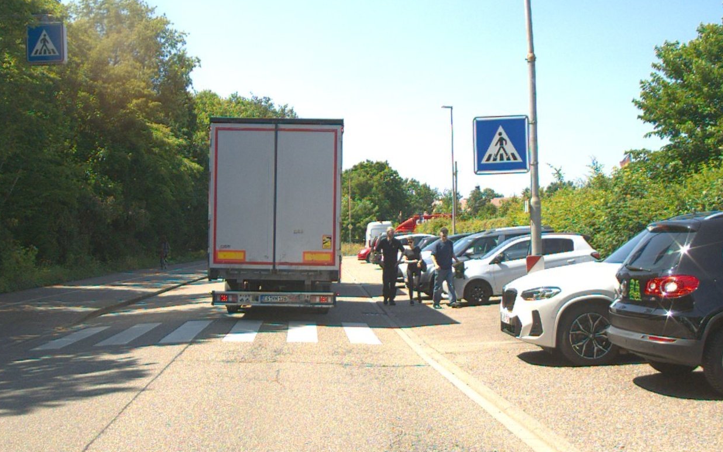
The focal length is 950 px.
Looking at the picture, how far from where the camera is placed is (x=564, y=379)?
1030 centimetres

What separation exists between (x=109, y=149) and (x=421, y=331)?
32.9 m

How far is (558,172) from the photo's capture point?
36.6 metres

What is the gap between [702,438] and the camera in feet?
23.8

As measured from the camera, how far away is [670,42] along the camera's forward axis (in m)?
37.7

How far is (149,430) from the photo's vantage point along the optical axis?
7.54 m

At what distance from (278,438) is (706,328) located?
4106 millimetres

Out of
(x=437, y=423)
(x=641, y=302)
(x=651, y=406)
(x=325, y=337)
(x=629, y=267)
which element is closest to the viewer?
(x=437, y=423)

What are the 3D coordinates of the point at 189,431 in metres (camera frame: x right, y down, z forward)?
(-1.39, 1.58, 7.51)

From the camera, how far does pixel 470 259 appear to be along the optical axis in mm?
22116

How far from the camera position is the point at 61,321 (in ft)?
63.8

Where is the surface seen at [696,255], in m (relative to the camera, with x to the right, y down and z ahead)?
(3.10, 0.27, 9.02)

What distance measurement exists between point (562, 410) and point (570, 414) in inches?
10.7

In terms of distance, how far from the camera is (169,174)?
58.0 meters

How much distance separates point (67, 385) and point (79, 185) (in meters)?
29.4

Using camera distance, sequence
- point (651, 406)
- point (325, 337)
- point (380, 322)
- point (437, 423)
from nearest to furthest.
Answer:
point (437, 423), point (651, 406), point (325, 337), point (380, 322)

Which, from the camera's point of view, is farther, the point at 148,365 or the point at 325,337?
the point at 325,337

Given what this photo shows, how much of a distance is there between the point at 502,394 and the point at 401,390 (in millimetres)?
1020

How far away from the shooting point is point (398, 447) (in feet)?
23.3

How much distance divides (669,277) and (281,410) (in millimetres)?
3797

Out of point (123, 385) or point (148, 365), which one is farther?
point (148, 365)

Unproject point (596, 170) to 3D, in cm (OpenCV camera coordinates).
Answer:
(769, -174, 3176)
